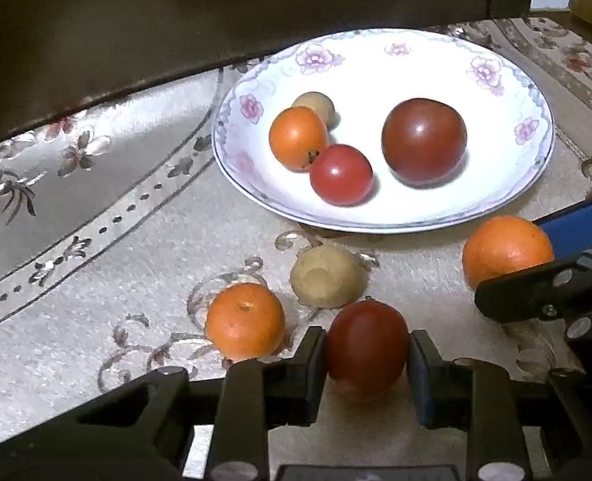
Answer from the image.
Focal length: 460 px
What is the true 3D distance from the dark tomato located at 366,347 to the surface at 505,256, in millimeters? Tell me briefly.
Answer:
Close to 60 mm.
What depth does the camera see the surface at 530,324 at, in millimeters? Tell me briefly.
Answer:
I'd say 167 mm.
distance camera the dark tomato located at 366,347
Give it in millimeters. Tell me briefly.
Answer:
Its depth is about 136 mm.
